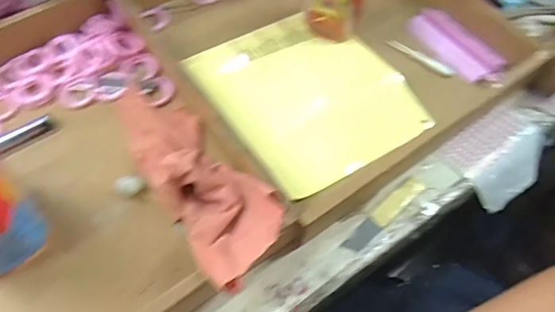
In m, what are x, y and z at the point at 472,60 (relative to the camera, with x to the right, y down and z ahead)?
(0.231, -0.113, 0.529)

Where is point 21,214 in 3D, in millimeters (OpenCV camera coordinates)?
(-212, 49, 370)

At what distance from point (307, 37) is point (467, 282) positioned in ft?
1.119

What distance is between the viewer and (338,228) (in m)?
0.442

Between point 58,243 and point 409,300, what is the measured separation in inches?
14.28

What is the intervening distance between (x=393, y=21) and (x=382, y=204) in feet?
0.930

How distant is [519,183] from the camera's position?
486 millimetres

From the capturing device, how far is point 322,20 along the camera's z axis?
1.733 ft

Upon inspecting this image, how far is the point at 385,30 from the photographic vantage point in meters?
0.611

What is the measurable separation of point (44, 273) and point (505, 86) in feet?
1.570

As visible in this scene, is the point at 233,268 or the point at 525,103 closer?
the point at 233,268

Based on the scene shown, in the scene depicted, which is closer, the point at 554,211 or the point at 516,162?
the point at 516,162

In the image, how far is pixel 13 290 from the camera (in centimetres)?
39.7

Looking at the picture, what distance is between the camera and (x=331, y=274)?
0.415m

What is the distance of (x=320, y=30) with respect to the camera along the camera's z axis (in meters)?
0.541

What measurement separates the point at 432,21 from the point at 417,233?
27.4cm

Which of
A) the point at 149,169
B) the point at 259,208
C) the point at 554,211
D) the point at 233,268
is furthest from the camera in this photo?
the point at 554,211

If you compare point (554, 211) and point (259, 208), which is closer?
point (259, 208)

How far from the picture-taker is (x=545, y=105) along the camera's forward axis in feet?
1.674

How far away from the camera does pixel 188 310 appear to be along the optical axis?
39.1cm

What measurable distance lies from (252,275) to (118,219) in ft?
0.460

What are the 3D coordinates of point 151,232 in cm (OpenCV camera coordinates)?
(-11.8, 7.2, 41.8)

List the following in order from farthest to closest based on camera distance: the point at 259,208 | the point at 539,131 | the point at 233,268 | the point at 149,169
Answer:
the point at 539,131 > the point at 149,169 > the point at 259,208 > the point at 233,268
